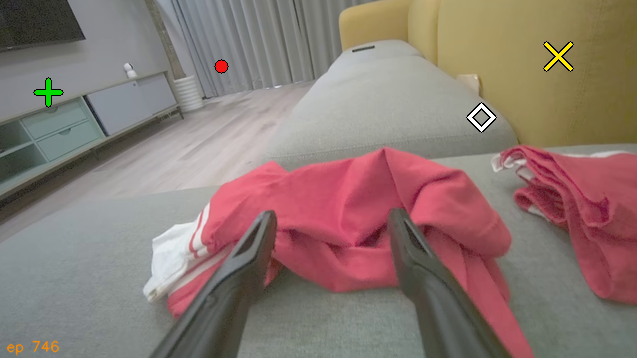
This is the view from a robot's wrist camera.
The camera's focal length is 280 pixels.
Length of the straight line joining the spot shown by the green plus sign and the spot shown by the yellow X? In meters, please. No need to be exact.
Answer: Estimated: 3.0 m.
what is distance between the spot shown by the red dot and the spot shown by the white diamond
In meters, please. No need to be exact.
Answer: Straight line: 3.9 m.
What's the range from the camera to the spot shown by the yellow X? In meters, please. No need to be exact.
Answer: Its depth is about 0.4 m.
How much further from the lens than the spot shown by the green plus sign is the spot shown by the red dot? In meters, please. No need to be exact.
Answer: By about 1.7 m.
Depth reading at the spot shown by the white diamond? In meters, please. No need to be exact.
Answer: Somewhere near 0.6 m.
